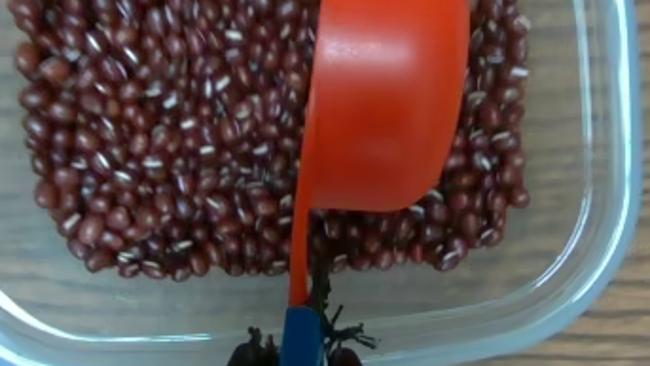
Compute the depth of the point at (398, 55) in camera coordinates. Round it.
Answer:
4 inches.
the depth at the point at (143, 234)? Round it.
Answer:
7 inches.
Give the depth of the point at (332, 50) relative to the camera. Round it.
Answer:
4 inches.
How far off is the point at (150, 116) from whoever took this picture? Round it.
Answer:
6 inches.
